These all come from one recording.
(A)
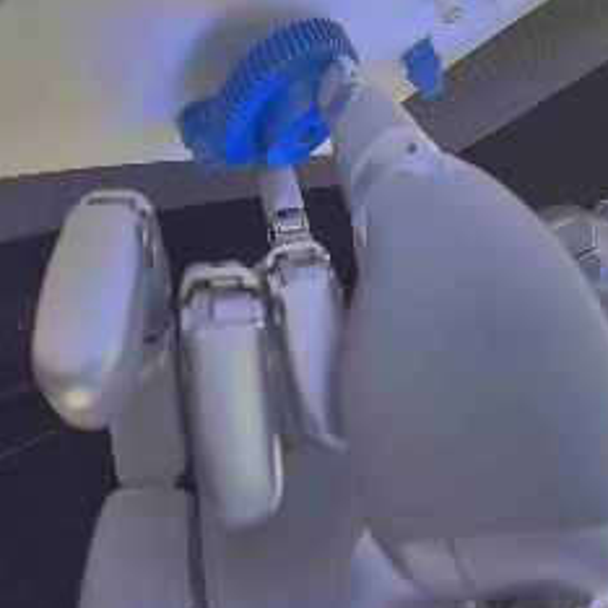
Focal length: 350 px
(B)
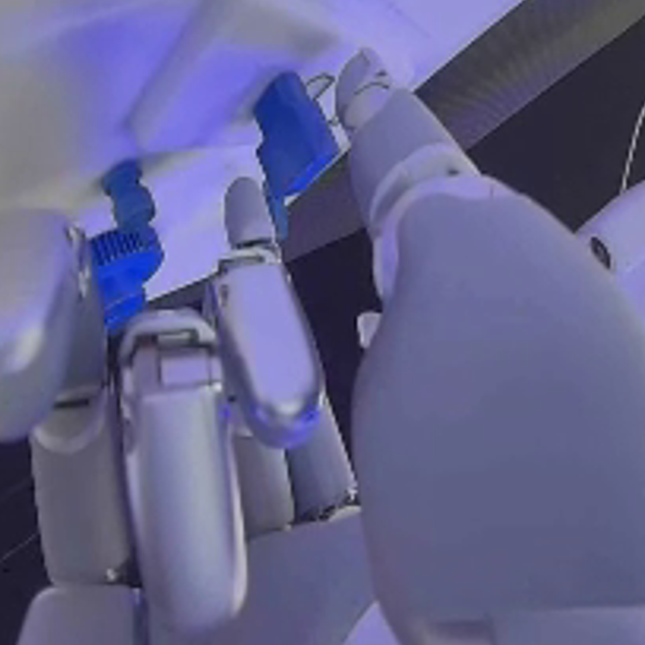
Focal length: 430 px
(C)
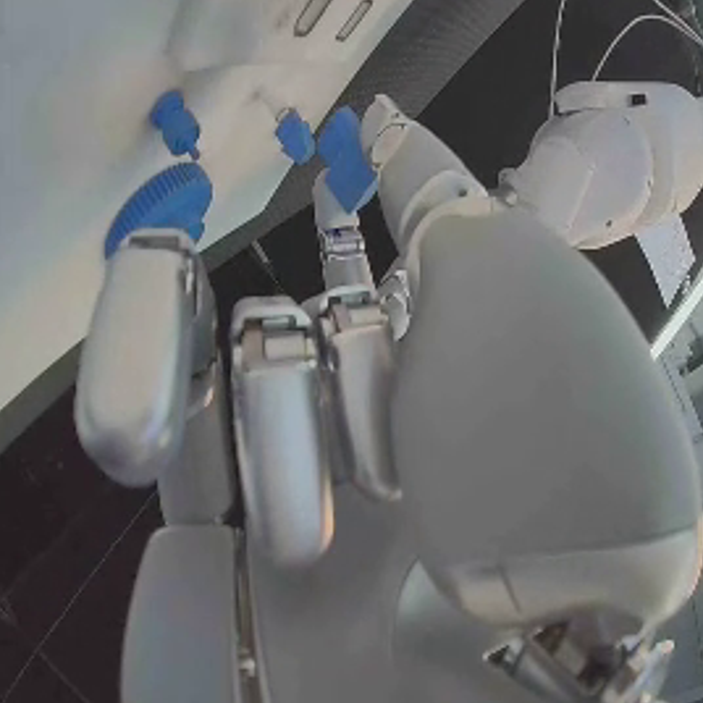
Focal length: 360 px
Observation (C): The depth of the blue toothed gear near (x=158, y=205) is 141 mm.
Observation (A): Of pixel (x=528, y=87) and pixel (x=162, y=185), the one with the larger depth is pixel (x=528, y=87).
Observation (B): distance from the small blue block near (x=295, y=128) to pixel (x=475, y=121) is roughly 374 mm
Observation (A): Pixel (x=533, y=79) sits 311 mm from the camera.
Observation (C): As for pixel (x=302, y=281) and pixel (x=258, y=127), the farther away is pixel (x=302, y=281).
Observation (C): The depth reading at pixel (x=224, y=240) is 312 mm.
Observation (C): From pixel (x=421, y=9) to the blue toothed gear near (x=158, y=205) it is 211 mm.
